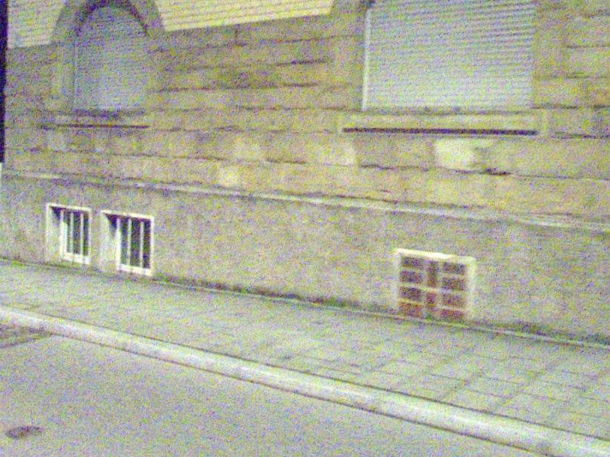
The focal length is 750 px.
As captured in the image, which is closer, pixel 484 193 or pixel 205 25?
pixel 484 193

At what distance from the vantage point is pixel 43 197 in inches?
397

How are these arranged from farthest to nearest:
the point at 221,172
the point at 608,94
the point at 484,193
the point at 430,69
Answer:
1. the point at 221,172
2. the point at 430,69
3. the point at 484,193
4. the point at 608,94

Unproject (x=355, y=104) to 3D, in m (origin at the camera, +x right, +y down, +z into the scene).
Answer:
(0.48, -1.16, 7.21)

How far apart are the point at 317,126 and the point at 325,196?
0.69 meters

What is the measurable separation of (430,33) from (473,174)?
1.37 metres

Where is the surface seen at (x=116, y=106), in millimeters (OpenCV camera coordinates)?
(-2445, -1526, 9475)

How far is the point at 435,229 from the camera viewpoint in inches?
264

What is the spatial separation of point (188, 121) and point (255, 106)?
3.25 feet

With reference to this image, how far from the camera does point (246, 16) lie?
7868 mm

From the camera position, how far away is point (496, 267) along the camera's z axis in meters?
6.37

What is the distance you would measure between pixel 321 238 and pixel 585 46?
9.49 feet

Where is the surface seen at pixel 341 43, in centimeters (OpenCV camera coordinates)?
(35, -174, 716)

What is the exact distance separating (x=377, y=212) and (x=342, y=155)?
2.19ft

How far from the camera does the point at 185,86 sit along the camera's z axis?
27.8 ft

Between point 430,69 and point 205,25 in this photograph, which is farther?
point 205,25

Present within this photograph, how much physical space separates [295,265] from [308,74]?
1854mm

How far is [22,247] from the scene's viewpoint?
34.5ft

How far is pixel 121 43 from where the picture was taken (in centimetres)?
937

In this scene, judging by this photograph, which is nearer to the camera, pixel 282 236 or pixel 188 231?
pixel 282 236

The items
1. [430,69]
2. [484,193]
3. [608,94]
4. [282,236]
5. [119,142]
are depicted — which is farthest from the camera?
[119,142]

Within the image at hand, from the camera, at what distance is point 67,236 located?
10278 millimetres

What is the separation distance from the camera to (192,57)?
8364mm
